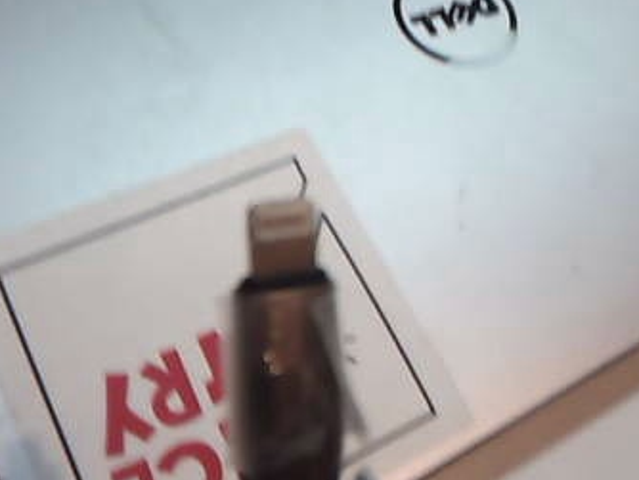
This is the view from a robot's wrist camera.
Input: Say the depth of the surface at [550, 224].
Output: Maybe 23.7 cm.
Input: Does the surface at [613, 308] sit beyond the 30 cm mark from the camera? (Y/N)
Output: N.
Input: Estimate the camera's range to the surface at [186, 285].
Output: Its depth is about 21.5 cm.
